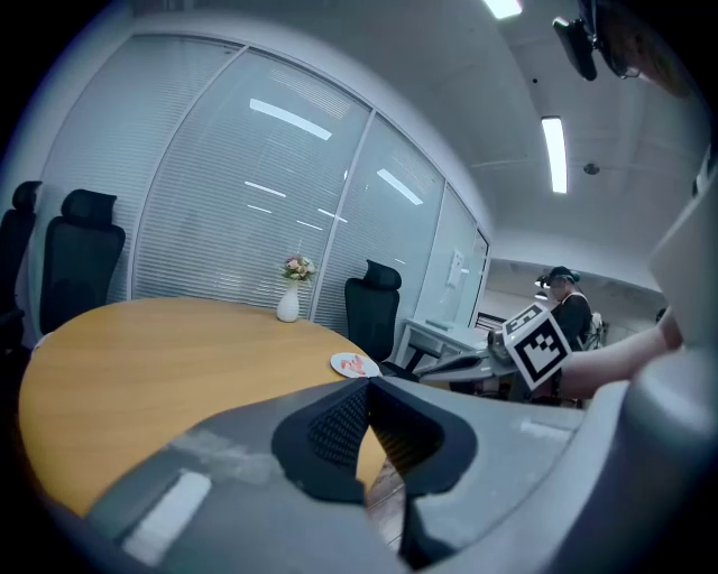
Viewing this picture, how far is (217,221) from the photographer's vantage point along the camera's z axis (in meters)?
0.669

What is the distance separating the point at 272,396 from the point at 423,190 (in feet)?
5.894

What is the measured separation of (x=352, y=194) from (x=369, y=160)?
319mm

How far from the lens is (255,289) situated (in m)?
0.844

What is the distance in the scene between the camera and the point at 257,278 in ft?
2.758

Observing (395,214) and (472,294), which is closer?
(395,214)

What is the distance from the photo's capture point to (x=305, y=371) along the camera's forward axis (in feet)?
1.356

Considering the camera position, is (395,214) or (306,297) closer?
(306,297)

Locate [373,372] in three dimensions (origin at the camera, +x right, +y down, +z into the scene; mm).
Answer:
(36, 257, 482)

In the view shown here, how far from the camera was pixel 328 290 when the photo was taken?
108.8cm

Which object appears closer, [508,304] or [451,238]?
[451,238]

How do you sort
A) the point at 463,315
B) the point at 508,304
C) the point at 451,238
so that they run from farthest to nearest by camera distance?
the point at 508,304, the point at 463,315, the point at 451,238

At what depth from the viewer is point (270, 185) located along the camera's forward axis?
0.775m

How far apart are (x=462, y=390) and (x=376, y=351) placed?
981mm

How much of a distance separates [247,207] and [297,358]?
79.8 centimetres

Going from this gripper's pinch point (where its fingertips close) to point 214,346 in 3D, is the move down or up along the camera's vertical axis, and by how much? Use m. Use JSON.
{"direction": "down", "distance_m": 0.108}

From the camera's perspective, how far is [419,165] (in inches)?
52.58

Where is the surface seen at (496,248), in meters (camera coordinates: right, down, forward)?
(2.578, -0.768, 2.689)

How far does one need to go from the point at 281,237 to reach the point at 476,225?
105.41 inches

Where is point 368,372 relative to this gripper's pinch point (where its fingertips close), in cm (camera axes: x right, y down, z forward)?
(1.4, 20.1, 36.7)

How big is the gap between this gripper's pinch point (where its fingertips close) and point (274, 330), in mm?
621

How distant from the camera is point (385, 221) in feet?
4.062

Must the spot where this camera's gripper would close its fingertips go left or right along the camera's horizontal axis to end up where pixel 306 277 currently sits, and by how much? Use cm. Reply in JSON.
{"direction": "left", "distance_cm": 26.0}

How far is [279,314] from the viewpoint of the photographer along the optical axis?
73.2cm

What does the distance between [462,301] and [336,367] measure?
251.0 cm

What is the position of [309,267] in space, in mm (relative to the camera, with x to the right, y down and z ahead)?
(-237, -96, 747)

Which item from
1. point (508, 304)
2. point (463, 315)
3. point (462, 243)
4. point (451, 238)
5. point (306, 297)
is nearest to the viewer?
point (306, 297)
